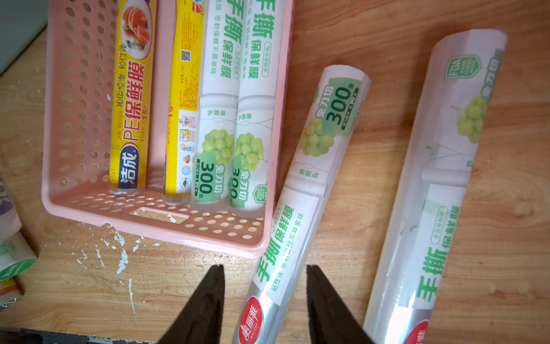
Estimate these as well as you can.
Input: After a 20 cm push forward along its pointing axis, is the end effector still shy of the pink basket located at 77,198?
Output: no
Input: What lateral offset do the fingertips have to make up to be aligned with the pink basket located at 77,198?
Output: left 23 cm
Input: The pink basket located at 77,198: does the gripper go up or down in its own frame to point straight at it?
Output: down
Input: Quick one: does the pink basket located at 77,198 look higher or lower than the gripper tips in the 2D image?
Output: higher
